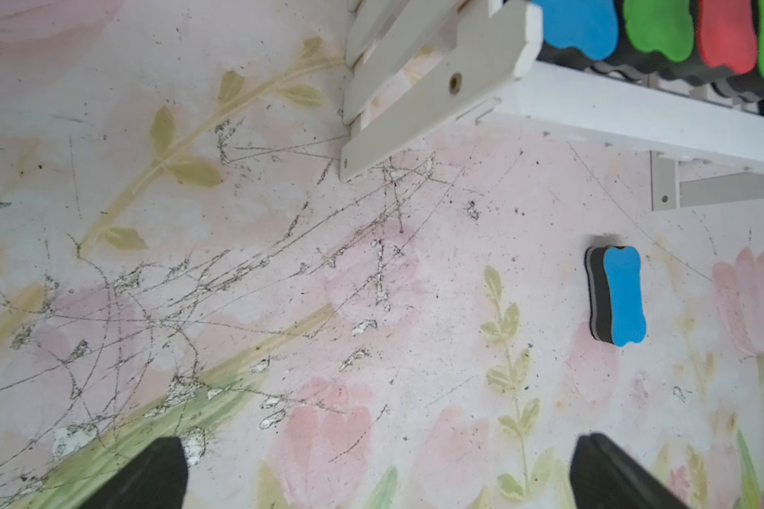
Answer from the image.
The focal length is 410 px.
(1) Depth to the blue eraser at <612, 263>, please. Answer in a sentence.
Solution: In this image, the depth of the blue eraser at <612, 263> is roughly 318 mm.
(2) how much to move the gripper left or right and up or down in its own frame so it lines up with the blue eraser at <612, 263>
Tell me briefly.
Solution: Go 181 mm right and 79 mm down.
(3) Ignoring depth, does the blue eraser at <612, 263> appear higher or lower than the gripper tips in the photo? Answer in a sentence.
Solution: The blue eraser at <612, 263> is higher in the photo.
